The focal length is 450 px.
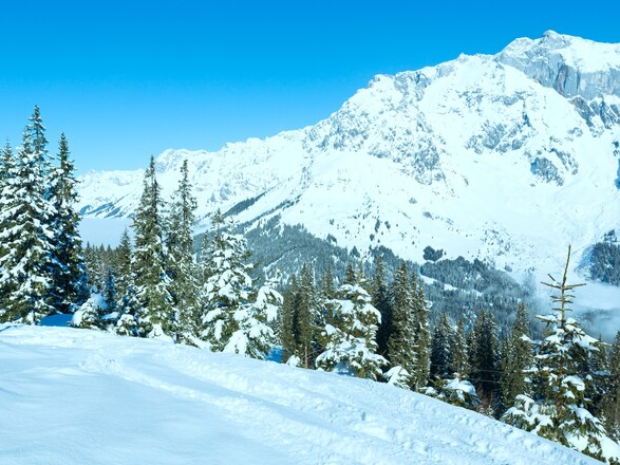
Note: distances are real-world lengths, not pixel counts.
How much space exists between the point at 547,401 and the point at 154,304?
926 inches

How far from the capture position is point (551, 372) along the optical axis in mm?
19119

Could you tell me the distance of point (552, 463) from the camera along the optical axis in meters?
11.4

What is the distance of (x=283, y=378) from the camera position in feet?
50.8

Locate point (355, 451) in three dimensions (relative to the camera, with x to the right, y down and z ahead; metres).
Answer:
(1.04, 5.01, 10.24)

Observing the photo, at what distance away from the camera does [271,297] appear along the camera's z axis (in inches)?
1084

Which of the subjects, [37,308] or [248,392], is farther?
[37,308]

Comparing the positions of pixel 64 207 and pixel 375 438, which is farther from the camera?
pixel 64 207

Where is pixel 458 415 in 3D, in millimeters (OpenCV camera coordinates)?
(4604, 5673, 13912)

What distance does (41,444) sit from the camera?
27.1ft

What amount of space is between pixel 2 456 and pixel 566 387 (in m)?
19.4

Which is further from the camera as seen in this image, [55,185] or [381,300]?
[381,300]

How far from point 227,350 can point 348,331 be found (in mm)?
7405

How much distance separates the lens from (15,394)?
35.3 feet

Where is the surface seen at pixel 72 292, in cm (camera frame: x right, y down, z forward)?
(-1948, 490, 3643)

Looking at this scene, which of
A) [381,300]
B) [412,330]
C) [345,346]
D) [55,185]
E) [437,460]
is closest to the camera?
[437,460]

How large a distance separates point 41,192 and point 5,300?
7.35 m

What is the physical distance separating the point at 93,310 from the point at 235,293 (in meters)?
10.7

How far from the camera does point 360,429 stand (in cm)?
1163

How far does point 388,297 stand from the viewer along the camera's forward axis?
5961 cm

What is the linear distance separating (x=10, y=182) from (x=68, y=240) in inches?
295

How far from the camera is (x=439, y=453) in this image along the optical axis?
10775 millimetres

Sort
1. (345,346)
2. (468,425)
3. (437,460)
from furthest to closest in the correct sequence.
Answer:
(345,346) → (468,425) → (437,460)
